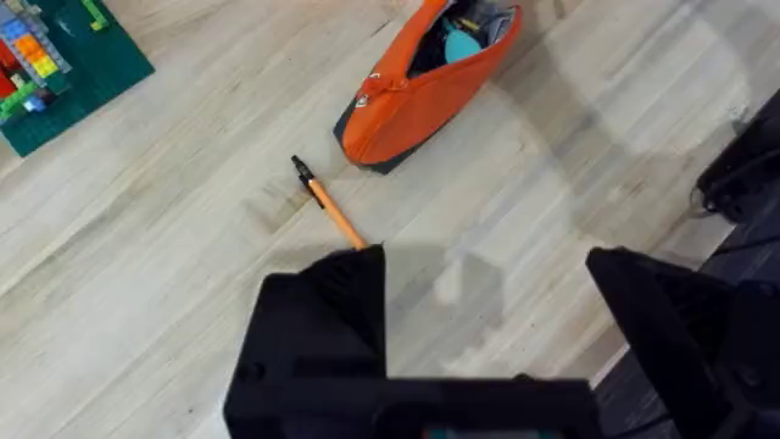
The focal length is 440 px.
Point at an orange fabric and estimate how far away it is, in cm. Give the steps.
Pixel: (412, 104)
Opposite edges: (390, 48), (462, 106)
Size in the image = √((462 − 390)² + (106 − 48)²) = 92 px
Real size ≈ 9.4 cm
Depth = focal length × real size / size in the image = 440 × 9.4 / 92 = 45.0 cm
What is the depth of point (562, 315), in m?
0.483
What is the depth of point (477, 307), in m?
0.476
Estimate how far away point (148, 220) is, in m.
0.458
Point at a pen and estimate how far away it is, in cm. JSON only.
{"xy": [307, 177], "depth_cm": 46.9}
